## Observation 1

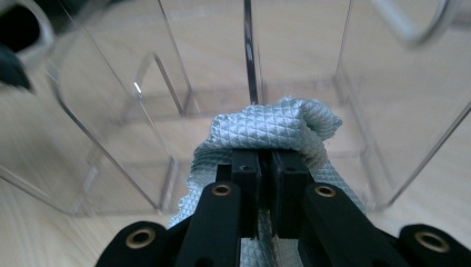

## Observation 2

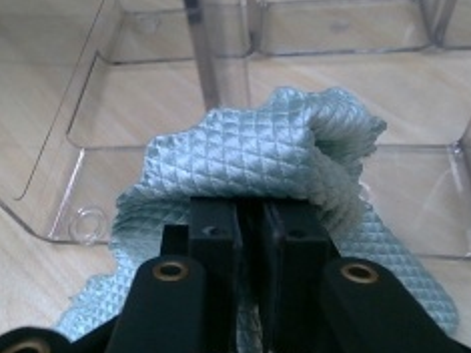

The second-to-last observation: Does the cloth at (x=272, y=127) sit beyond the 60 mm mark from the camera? Yes
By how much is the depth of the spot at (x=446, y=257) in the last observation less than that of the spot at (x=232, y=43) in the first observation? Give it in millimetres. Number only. 176
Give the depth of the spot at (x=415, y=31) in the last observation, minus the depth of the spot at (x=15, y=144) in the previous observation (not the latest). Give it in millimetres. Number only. -50
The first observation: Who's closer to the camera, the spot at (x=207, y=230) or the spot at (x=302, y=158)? spot at (x=207, y=230)
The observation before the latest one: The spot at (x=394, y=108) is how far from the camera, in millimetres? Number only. 212
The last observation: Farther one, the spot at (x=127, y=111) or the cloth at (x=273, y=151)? spot at (x=127, y=111)
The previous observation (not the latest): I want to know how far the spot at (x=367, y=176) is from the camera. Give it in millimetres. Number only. 177
